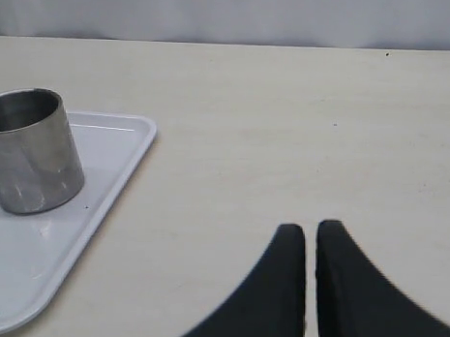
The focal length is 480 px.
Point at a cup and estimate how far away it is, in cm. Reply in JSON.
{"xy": [27, 152], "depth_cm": 36.9}
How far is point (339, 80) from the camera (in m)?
0.602
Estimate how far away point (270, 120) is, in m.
0.522
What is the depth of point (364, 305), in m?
0.077
